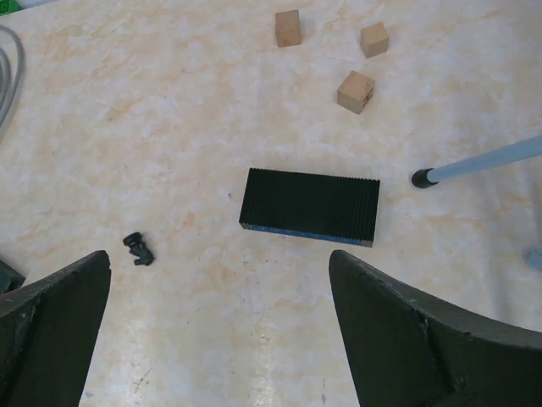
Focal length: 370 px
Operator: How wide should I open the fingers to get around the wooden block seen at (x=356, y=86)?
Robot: Approximately 3.5 cm
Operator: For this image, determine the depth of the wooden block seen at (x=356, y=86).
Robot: Approximately 40.8 cm
